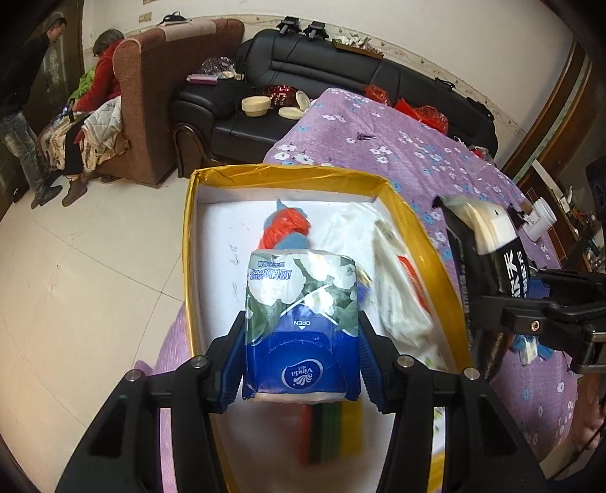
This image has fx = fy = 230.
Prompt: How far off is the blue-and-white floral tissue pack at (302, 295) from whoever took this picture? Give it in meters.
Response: I'd say 0.104 m.

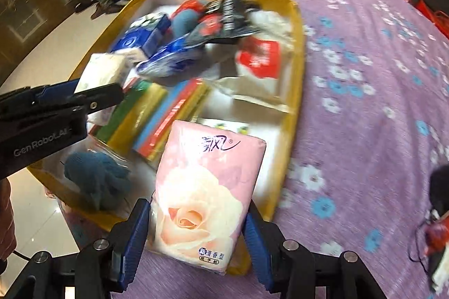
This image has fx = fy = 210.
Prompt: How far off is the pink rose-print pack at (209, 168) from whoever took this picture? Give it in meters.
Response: I'd say 0.108 m.

